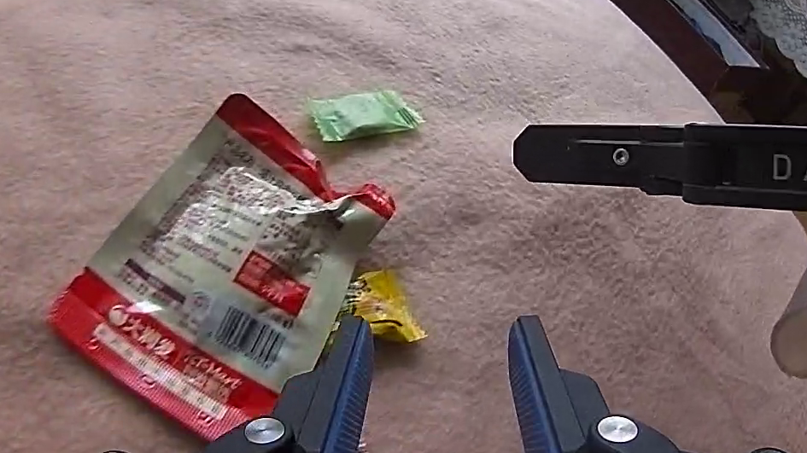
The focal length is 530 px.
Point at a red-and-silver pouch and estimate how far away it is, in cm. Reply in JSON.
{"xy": [221, 265], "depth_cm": 14.0}
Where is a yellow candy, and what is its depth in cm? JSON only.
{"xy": [385, 308], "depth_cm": 15.7}
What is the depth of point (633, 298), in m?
0.206
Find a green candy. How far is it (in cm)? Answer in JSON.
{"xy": [364, 116], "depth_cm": 20.4}
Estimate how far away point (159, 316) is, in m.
0.134
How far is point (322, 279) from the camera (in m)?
0.152
